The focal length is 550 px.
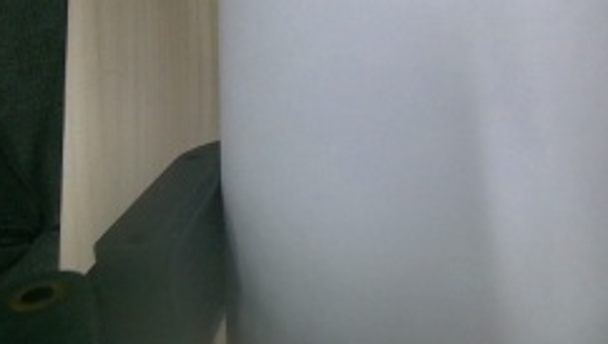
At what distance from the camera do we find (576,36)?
62 millimetres

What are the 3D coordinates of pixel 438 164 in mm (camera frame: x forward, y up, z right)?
(64, 1, 16)

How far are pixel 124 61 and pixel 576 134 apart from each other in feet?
0.700

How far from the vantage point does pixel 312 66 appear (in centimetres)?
6.8

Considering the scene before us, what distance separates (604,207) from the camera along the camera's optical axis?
65mm

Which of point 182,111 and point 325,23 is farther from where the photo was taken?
point 182,111

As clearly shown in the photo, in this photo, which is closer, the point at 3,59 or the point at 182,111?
the point at 182,111

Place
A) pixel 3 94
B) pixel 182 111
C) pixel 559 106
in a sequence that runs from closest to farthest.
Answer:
pixel 559 106, pixel 182 111, pixel 3 94

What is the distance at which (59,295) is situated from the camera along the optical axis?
6.7 centimetres

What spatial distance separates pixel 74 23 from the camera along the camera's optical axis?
0.250 meters

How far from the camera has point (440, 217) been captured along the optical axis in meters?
0.064

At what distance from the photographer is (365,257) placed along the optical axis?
0.067 m

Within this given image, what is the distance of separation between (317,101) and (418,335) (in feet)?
0.102

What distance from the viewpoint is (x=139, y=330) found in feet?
0.238

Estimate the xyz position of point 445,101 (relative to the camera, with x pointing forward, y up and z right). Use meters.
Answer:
(0.063, 0.008, 0.017)

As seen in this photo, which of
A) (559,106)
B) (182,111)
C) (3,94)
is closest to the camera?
(559,106)

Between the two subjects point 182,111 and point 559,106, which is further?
point 182,111

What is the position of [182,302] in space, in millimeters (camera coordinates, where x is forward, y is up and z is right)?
(74, -17, -15)

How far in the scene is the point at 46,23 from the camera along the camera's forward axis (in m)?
0.327

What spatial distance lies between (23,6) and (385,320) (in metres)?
0.331

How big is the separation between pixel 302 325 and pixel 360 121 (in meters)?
0.028
